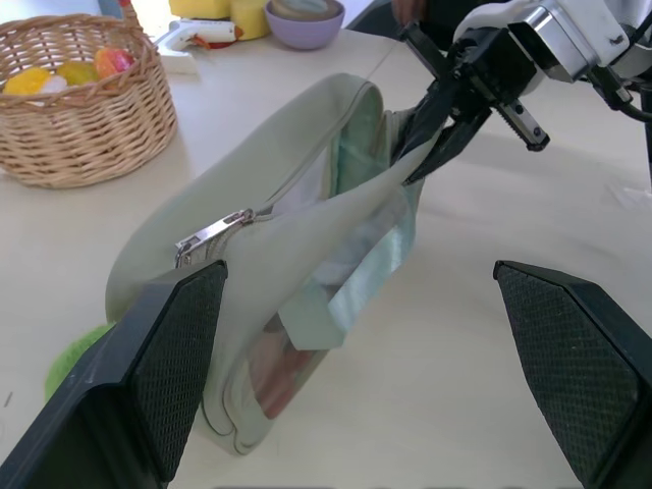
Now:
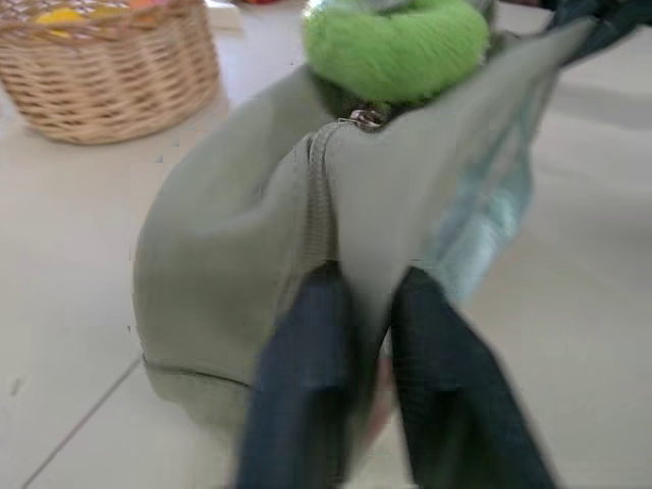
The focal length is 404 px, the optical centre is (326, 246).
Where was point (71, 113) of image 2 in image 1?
[45, 164]
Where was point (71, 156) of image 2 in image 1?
[45, 199]
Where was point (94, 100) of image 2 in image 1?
[64, 153]
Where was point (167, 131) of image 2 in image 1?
[130, 175]
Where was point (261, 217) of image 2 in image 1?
hidden
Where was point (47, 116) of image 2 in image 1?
[23, 166]
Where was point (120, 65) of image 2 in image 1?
[88, 125]
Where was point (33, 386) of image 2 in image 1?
[24, 397]
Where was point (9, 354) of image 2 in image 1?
[2, 373]
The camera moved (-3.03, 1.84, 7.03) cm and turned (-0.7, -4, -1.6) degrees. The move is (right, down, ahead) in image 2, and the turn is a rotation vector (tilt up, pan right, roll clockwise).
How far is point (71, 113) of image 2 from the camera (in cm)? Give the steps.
Same point in image 1: (45, 164)
Lens distortion: small
Without the rotation = (45, 164) rotated by (0.7, 4, 1.6) degrees = (87, 155)
Shift in y = 155 - 113 = 42 px
Pixels from centre = 155 - 246 = -91 px
Depth = (focal length * move down - pixels from centre * move ahead) / shift = (404 * 1.84 - (-91) * 7.03) / 42 = (743.36 - (-639.73)) / 42 = 1383.09 / 42 = 32.9 cm
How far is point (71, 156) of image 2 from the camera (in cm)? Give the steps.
Same point in image 1: (45, 199)
Lens distortion: small
Without the rotation = (45, 199) rotated by (0.7, 4, 1.6) degrees = (86, 189)
Shift in y = 189 - 156 = 33 px
Pixels from centre = 189 - 246 = -57 px
Depth = (focal length * move down - pixels from centre * move ahead) / shift = (404 * 1.84 - (-57) * 7.03) / 33 = (743.36 - (-400.71)) / 33 = 1144.07 / 33 = 34.7 cm
